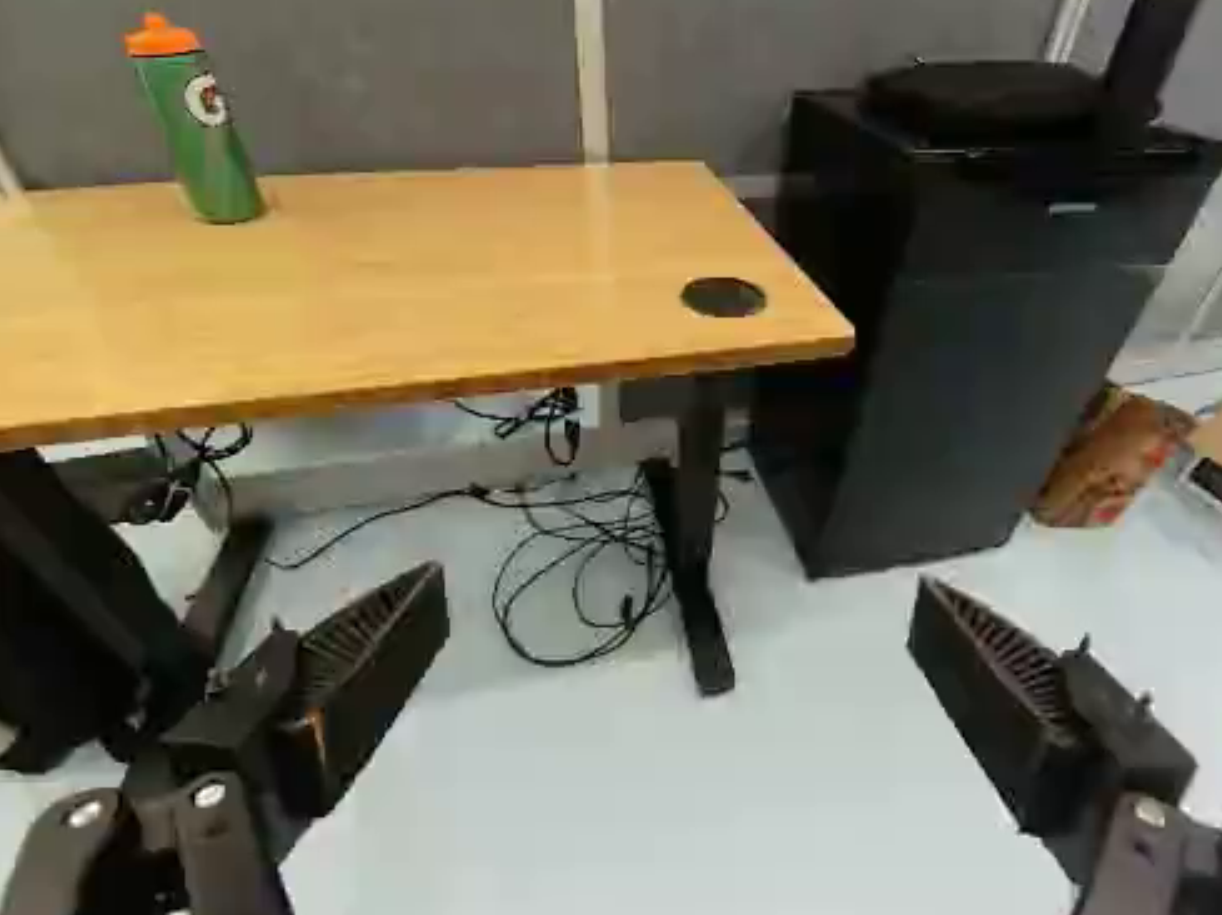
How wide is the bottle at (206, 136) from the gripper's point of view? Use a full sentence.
The bottle at (206, 136) is roughly 0.074 m across.

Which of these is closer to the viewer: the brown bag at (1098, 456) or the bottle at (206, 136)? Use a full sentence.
Comparing how far the brown bag at (1098, 456) and the bottle at (206, 136) are from the camera, the nearer is the bottle.

